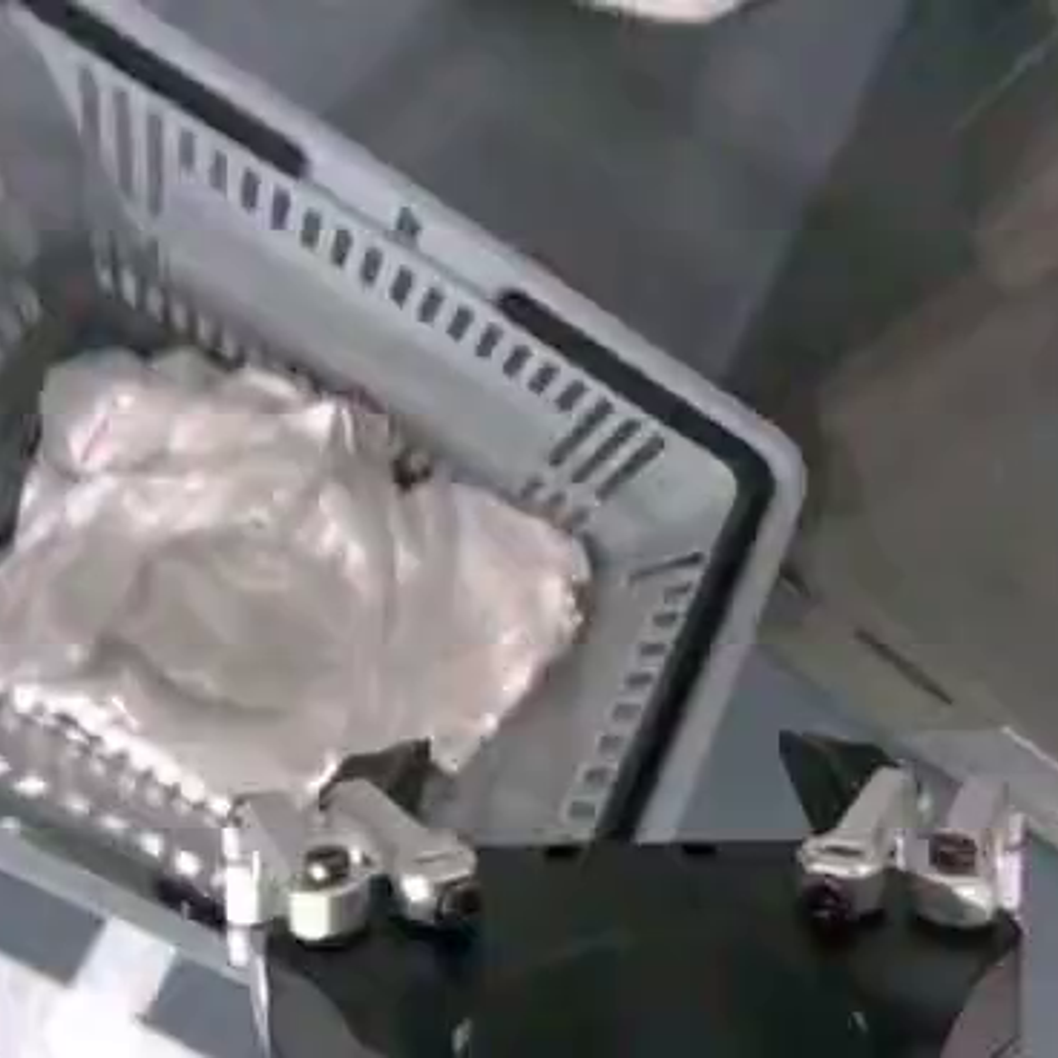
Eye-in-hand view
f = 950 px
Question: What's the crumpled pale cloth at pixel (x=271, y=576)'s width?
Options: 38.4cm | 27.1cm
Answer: 27.1cm

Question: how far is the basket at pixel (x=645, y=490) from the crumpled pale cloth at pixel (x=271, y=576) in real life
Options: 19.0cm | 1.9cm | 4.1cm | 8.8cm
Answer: 19.0cm

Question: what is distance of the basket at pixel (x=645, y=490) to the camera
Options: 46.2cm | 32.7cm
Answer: 46.2cm

